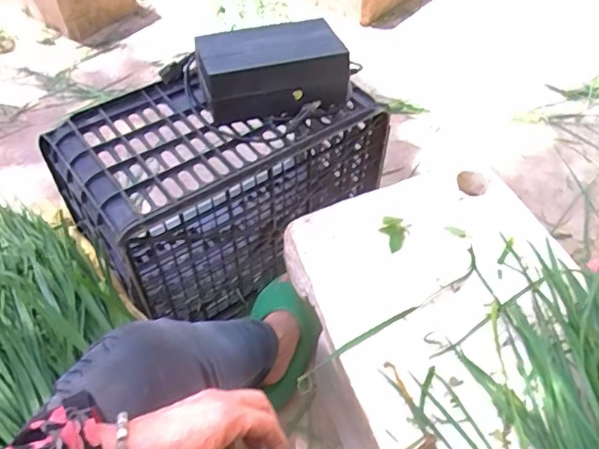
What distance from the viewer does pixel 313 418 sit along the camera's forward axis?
798mm

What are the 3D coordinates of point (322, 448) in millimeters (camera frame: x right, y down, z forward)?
(35, 338, 764)

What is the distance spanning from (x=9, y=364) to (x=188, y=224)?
1.028 ft

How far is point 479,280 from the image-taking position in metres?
0.664

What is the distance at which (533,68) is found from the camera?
59.85 inches

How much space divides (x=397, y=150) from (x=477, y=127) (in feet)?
0.741

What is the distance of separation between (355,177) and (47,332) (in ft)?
1.787

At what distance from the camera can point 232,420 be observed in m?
0.368

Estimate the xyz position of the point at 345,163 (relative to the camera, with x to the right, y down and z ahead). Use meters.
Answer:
(0.077, -0.102, 0.846)

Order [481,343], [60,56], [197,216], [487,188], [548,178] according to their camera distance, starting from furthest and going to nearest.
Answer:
[60,56] → [548,178] → [487,188] → [197,216] → [481,343]

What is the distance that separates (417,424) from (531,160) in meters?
0.824

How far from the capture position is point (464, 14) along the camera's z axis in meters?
1.681

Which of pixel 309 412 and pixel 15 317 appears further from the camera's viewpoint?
pixel 309 412

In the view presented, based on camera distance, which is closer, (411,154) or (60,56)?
(411,154)

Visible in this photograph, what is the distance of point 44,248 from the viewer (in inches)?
32.32

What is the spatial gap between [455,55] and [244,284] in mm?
1015

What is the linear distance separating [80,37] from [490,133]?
1192 mm

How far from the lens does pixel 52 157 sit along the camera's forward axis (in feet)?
2.422

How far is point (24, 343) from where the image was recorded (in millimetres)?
721

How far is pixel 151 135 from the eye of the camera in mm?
766

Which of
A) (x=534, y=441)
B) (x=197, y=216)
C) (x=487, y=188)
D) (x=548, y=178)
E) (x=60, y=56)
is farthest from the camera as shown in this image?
(x=60, y=56)

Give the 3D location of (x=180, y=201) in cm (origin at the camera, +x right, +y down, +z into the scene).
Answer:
(-15.4, -3.0, 65.3)

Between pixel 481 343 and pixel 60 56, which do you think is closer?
pixel 481 343
